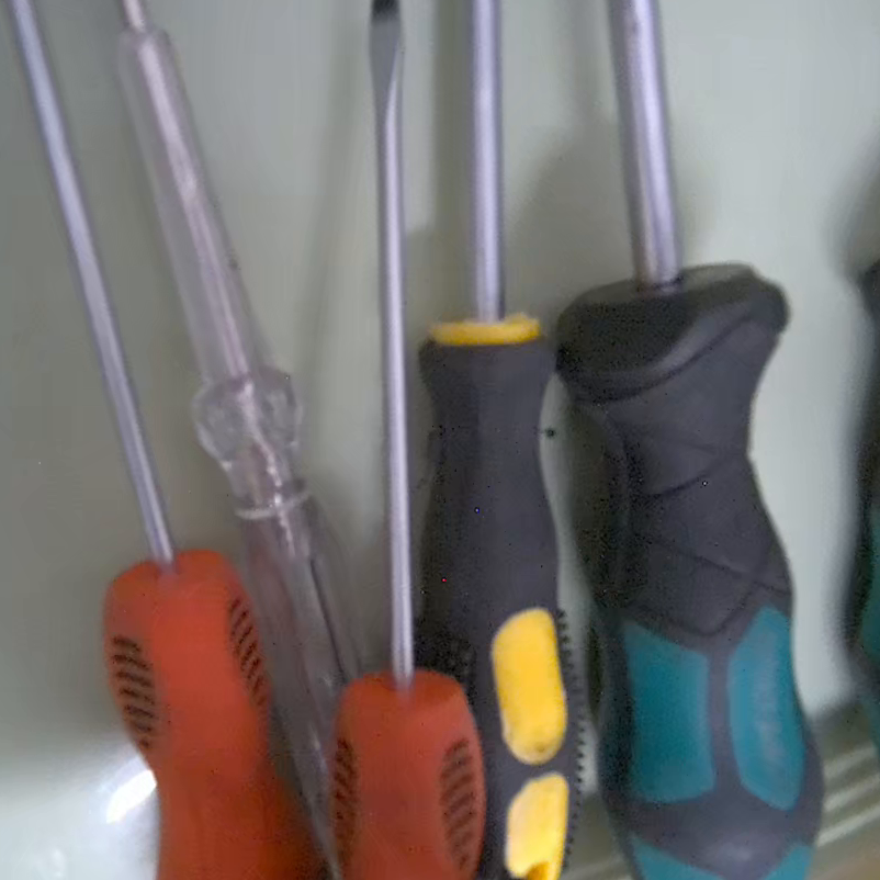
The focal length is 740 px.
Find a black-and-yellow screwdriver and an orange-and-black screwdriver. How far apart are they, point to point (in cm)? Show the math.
Black-and-yellow screwdriver: at (487, 542), depth: about 9.5 cm
Orange-and-black screwdriver: at (181, 629), depth: about 9.2 cm
Difference across the image: about 4.0 cm
Depth difference = 9.5 - 9.2 = 0.3 cm
Total distance = sqrt(difference across the image^2 + depth difference^2) = sqrt(4.0^2 + 0.3^2) = 4.0 cm
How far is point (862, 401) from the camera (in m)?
0.125
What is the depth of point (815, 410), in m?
0.123
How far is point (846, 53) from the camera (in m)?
0.106
